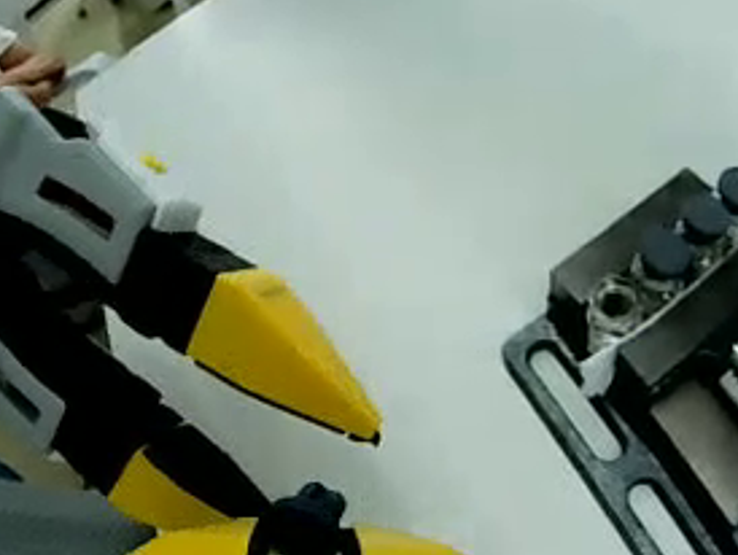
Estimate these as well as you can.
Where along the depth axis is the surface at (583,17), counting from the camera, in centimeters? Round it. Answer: approximately 34 cm
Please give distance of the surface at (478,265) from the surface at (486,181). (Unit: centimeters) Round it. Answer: approximately 5 cm
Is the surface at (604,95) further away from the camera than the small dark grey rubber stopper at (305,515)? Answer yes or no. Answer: yes
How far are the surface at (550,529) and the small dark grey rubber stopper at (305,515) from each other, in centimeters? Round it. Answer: approximately 12 cm
